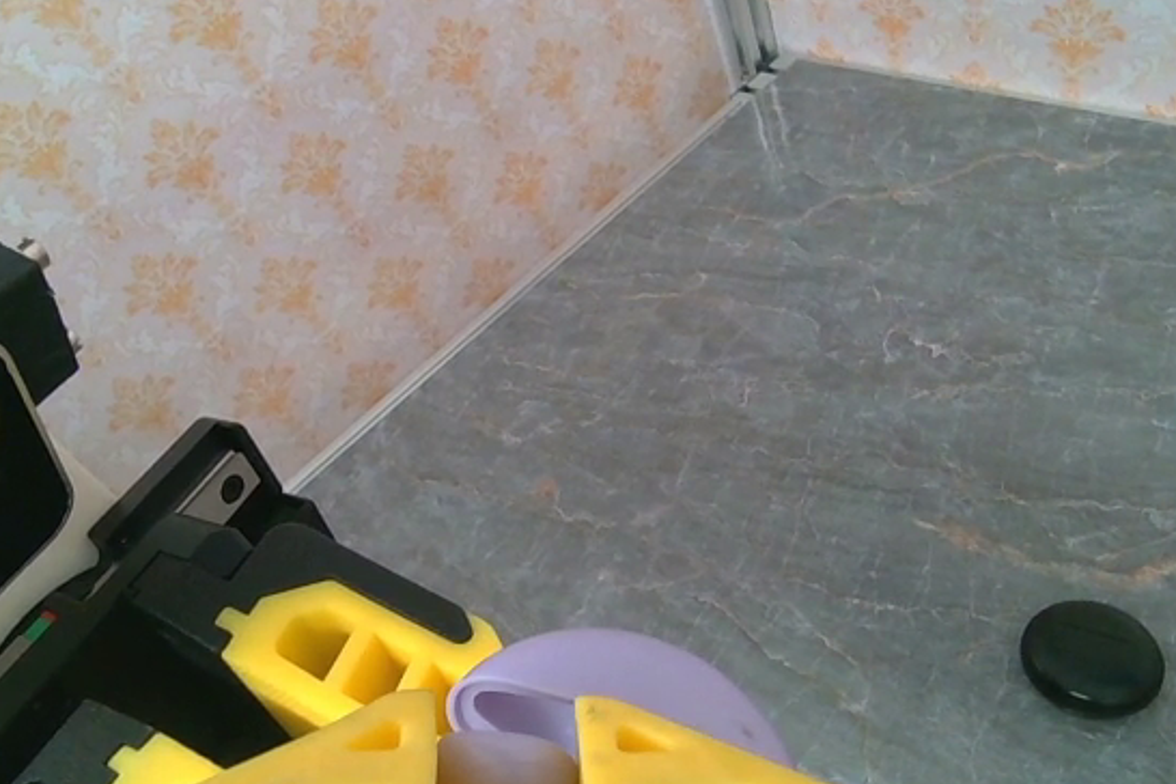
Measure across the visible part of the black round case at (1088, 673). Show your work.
Real size ≈ 4.8 cm
Edges: (1079, 712), (1106, 603)
Size in pixels = √((1106 - 1079)² + (712 - 603)²) = 112 px
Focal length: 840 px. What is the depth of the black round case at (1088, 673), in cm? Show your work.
Depth = focal length × real size / size in pixels = 840 × 4.8 / 112 = 36.0 cm
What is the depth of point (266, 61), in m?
0.58
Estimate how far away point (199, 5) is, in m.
0.55
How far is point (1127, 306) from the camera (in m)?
0.45
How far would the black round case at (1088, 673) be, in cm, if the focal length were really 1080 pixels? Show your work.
Depth = focal length × real size / size in pixels = 1080 × 4.8 / 112 = 46.3 cm
